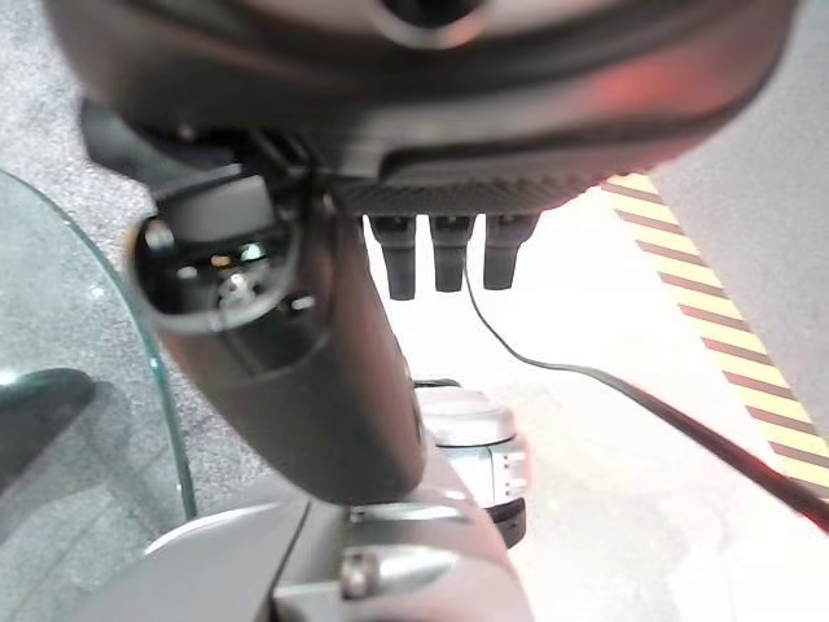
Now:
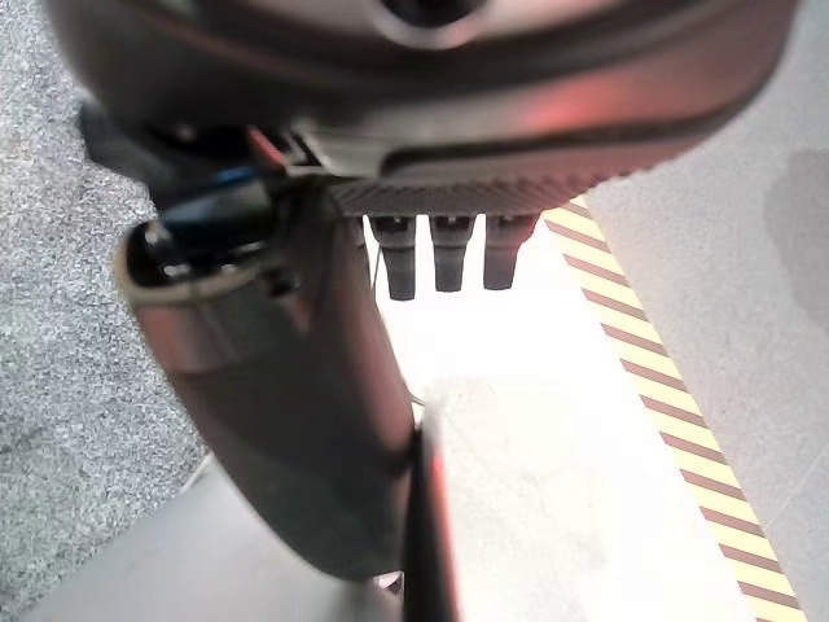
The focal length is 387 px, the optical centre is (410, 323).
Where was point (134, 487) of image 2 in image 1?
hidden
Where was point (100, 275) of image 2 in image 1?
hidden
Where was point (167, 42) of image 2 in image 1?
on the gripper
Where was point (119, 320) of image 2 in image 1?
hidden
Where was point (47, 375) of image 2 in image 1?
hidden
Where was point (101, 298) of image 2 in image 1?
hidden
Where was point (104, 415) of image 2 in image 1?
hidden
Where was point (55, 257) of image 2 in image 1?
hidden
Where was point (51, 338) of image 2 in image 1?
hidden
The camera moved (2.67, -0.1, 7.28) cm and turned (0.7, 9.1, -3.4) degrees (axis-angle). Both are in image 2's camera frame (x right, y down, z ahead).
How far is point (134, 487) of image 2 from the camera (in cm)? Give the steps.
In image 1: hidden, so can't triangulate
Estimated depth ≈ 49.3 cm
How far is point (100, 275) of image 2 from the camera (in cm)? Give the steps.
In image 1: hidden, so can't triangulate
Estimated depth ≈ 52.0 cm
